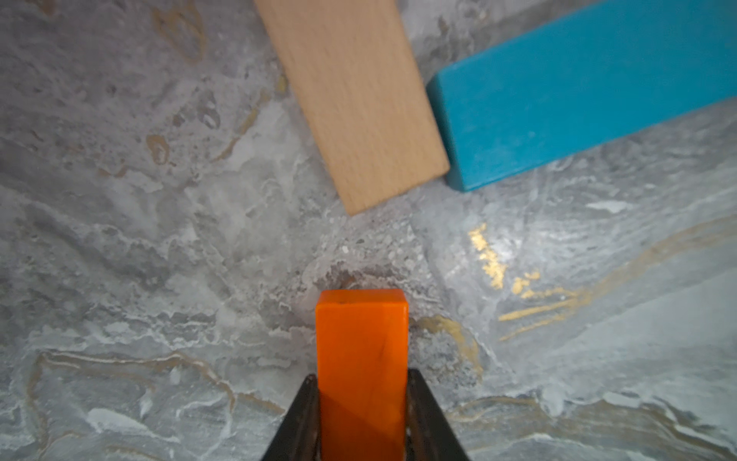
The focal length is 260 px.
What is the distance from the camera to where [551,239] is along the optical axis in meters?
0.09

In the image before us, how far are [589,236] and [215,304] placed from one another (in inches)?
5.60

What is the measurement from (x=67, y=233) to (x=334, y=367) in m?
0.11

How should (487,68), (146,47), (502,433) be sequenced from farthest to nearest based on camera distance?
(502,433) → (146,47) → (487,68)

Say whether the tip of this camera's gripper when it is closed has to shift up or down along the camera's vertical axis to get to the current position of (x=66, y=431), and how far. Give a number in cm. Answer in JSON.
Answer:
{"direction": "down", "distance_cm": 3.1}

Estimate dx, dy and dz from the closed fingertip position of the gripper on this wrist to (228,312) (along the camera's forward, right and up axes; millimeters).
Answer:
(14, -57, 20)

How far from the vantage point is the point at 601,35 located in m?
0.06

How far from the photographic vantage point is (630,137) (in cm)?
7.8

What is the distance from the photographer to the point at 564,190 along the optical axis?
0.272 feet

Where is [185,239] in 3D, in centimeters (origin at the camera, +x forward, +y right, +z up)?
(10.1, -7.0, -0.2)

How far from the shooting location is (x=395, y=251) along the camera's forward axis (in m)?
0.09

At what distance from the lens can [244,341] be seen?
0.11 meters

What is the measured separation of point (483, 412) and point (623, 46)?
4.74 inches

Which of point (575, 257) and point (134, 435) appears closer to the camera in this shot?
point (575, 257)

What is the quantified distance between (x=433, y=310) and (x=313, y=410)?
0.05 metres

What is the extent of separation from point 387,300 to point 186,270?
83 mm

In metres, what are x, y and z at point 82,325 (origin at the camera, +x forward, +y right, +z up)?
(0.106, -0.115, -0.034)

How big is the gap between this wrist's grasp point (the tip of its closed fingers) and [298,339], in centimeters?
3.3

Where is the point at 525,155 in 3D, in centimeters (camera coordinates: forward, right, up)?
(6.8, 4.3, 2.0)

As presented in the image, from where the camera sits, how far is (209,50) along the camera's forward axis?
0.283 ft

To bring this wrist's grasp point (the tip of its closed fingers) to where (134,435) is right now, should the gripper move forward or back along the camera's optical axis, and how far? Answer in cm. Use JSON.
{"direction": "forward", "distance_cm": 2.5}

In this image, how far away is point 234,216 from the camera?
0.323 ft

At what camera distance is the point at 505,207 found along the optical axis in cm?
8.6

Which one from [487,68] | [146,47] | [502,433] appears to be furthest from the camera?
[502,433]

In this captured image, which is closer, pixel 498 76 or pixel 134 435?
pixel 498 76

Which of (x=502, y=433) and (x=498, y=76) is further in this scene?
(x=502, y=433)

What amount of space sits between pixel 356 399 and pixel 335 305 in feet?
0.10
